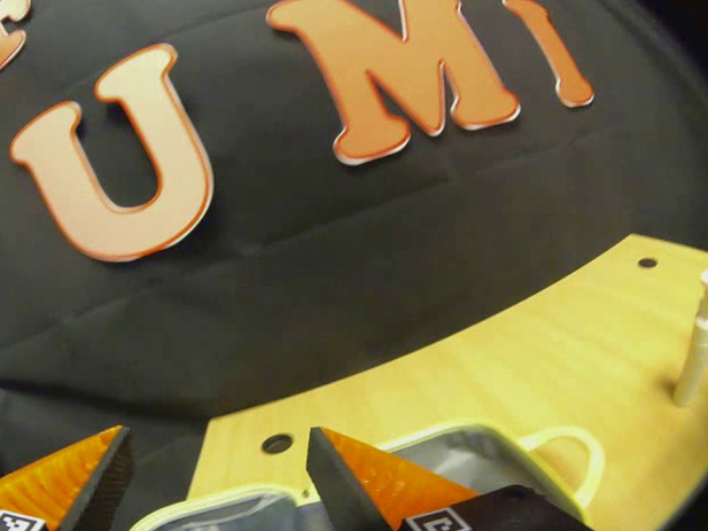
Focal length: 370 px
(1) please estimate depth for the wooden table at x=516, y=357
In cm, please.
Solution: 63.3 cm
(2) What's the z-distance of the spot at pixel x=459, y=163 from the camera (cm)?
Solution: 62.6 cm
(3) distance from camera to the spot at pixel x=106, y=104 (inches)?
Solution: 15.8 in
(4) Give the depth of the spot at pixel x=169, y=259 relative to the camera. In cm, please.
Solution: 49.7 cm
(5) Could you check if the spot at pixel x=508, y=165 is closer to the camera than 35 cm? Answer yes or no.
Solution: No
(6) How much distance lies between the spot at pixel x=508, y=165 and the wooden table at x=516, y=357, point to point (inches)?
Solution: 15.8 in
